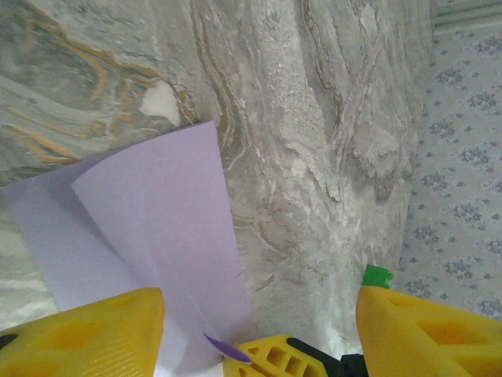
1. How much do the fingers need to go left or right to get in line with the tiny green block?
Roughly 0.163 meters to the right.
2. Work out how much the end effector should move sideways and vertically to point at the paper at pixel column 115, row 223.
I'd say 0.061 meters to the left and 0.002 meters up.
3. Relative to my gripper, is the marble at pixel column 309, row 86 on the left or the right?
Pretty sure it's right.
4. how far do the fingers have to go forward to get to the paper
About 0.042 meters, forward only.
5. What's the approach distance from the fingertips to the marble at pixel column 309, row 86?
About 0.189 meters.
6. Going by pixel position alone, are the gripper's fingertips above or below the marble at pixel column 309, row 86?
The gripper's fingertips appear below the marble at pixel column 309, row 86 in the photo.
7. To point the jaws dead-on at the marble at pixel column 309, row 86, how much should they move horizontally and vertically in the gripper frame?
The in-plane displacement from the gripper axis to the marble at pixel column 309, row 86 amounts to 0.040 meters to the right and 0.040 meters up.
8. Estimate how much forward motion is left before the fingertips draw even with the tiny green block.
Around 0.258 meters to go.
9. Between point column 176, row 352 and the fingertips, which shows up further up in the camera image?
The fingertips are further up in the camera image.
